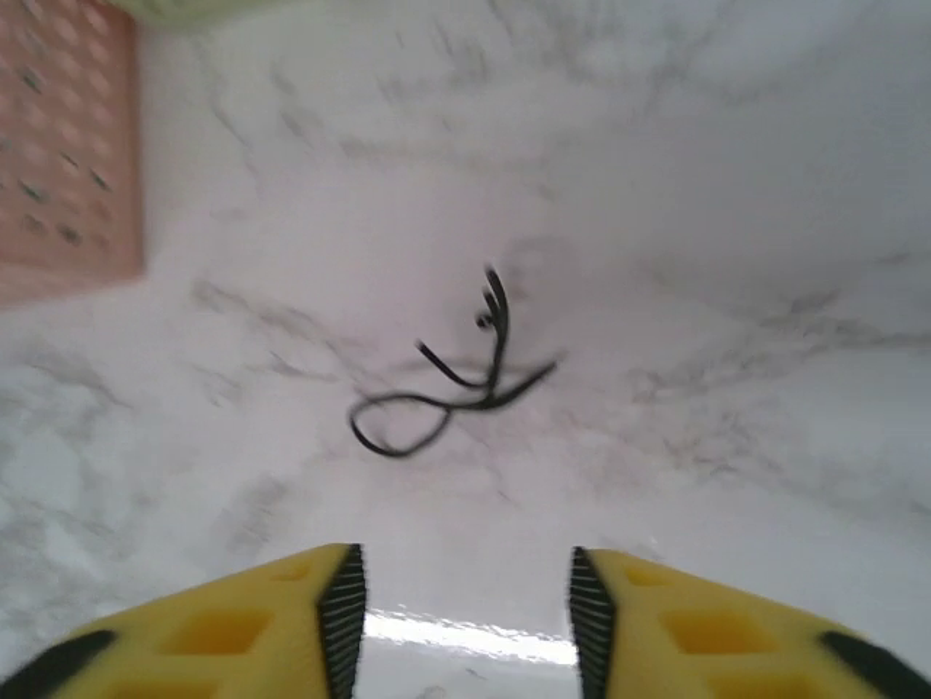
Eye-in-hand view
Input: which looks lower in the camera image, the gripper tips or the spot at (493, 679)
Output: the spot at (493, 679)
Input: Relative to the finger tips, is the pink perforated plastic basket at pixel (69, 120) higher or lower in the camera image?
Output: higher
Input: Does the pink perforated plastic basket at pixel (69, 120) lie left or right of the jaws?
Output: left
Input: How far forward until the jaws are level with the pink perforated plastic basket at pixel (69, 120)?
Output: 19.1 cm
